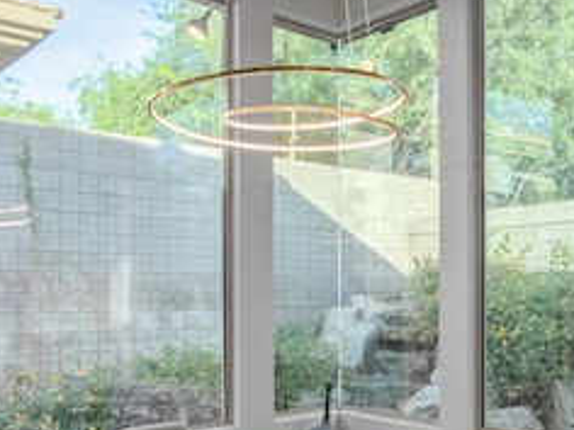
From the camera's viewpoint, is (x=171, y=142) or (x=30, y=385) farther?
(x=171, y=142)

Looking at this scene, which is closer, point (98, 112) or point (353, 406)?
point (98, 112)

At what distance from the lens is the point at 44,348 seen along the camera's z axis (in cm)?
327

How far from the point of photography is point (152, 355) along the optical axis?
142 inches

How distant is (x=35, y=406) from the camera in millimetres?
3193

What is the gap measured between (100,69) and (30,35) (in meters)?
0.36

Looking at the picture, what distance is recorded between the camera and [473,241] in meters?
3.69

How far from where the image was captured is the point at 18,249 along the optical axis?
10.6 ft

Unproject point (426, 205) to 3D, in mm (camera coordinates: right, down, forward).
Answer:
(764, -39, 4018)

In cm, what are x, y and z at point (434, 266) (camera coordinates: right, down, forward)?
(80, 29, 394)

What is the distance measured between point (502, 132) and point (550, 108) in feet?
0.91

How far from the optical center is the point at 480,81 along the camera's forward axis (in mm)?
3791

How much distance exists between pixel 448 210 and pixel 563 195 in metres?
0.59

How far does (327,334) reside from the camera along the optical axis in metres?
4.36

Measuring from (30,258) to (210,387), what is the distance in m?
1.19

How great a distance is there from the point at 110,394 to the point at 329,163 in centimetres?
193

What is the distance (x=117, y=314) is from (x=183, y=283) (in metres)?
0.41

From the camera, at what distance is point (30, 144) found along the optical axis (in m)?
3.32

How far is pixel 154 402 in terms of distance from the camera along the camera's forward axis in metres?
3.60

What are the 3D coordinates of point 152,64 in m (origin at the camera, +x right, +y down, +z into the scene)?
(-0.70, -0.76, 3.80)

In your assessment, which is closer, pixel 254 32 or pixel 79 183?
pixel 79 183
